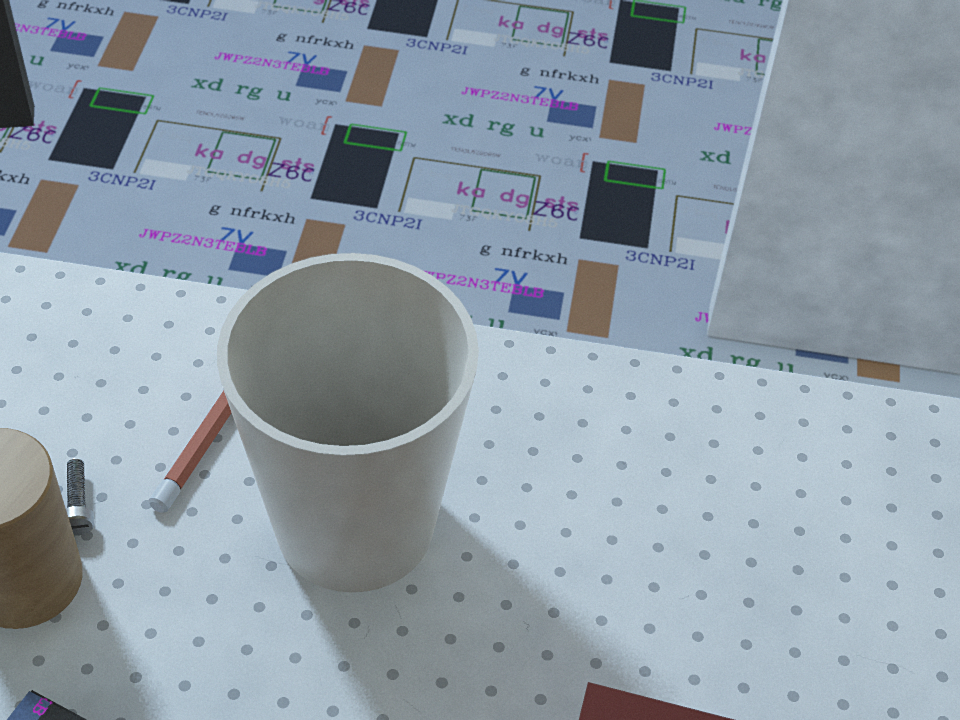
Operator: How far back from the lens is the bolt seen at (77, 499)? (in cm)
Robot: 51.0 centimetres
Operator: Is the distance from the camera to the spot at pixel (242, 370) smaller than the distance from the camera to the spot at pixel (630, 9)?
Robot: yep
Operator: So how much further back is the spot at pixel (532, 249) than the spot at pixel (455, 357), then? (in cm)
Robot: 141.6 centimetres
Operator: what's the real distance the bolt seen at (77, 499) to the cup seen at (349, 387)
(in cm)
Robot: 9.8 centimetres
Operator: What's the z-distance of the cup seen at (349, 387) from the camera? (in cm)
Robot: 50.5 centimetres
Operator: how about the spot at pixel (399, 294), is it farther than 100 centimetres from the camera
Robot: nope
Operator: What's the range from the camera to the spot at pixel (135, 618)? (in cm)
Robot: 49.2 centimetres
